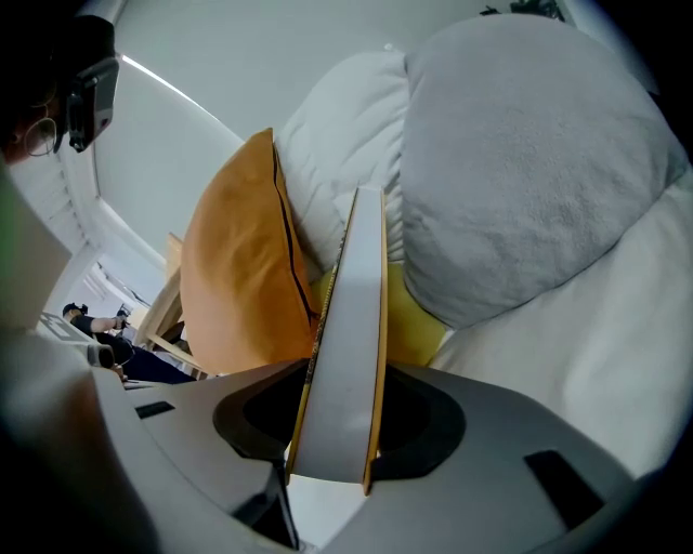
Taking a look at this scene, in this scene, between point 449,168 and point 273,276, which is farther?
point 273,276

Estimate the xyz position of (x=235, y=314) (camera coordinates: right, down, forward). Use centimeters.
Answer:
(-14.8, 5.0, 19.7)

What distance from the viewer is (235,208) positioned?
0.764 ft

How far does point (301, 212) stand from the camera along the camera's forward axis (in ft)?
1.059

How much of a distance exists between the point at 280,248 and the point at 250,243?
4.6 cm

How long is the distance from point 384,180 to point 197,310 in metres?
0.356

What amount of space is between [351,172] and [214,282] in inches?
10.14

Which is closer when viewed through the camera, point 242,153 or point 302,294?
point 302,294

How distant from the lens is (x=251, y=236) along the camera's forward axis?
227 millimetres

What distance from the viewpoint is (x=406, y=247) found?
185mm

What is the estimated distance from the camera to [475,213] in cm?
8.4

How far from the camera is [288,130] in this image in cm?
27.2

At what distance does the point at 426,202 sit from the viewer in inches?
5.01

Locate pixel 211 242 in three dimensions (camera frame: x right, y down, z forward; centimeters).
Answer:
(-21.8, -5.7, 22.5)

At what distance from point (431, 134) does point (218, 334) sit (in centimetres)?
34.8

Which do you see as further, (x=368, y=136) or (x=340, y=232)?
(x=340, y=232)

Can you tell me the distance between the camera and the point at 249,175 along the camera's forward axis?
253mm

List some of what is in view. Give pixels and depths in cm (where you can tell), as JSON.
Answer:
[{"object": "orange velvet cushion", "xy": [239, 280], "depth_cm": 20.8}, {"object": "yellow paperback book", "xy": [352, 291]}]
